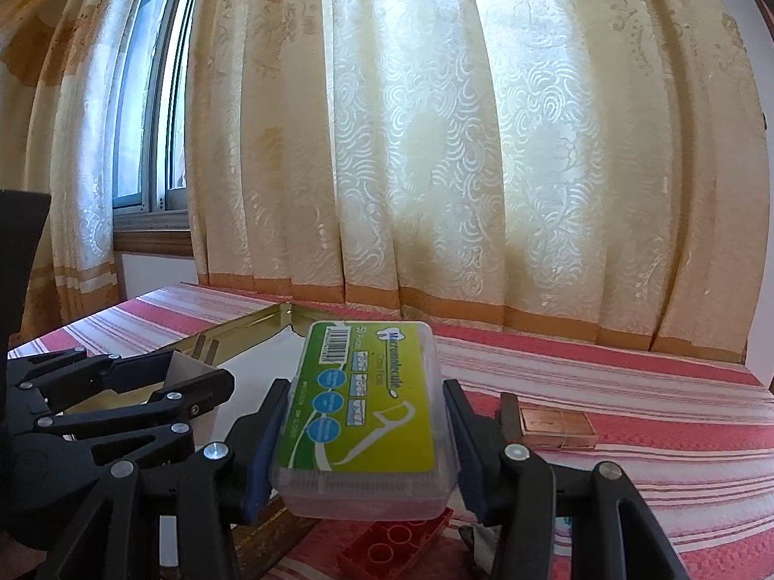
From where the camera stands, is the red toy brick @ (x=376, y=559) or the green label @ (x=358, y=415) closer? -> The green label.
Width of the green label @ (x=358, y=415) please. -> Approx. 4.2 centimeters.
